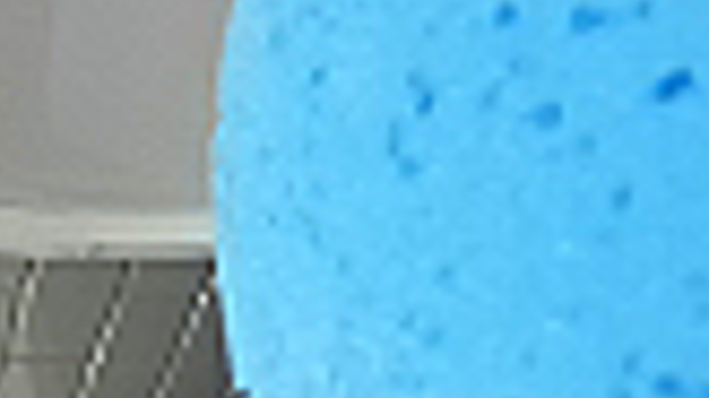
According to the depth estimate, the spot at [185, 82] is 322 mm from the camera.
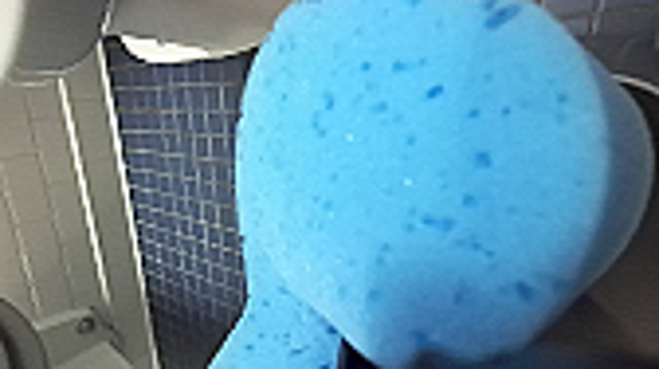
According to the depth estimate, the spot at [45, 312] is 850 mm from the camera.
